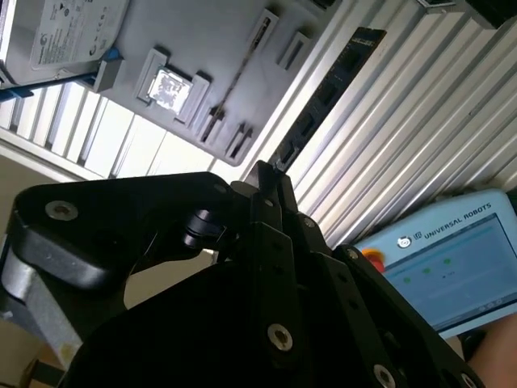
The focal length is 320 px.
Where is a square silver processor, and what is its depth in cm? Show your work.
Position in the image: (170, 89)
Edges: (153, 82), (186, 99)
Size in the image = sqrt((186 - 153)^2 + (99 - 82)^2) = 37 px
Real size: about 3.6 cm
Depth = focal length * real size / size in the image = 320 * 3.6 / 37 = 31.1 cm
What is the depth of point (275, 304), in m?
0.070
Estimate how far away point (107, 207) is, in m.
0.079
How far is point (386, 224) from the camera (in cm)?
41.4
